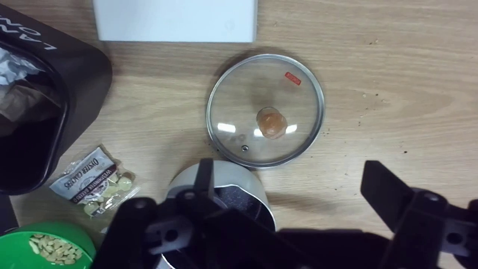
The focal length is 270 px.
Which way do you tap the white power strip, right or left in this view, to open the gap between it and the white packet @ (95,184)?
Right.
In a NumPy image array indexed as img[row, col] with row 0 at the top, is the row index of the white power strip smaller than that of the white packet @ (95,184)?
Yes.
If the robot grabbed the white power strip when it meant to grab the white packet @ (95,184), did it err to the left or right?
Right.
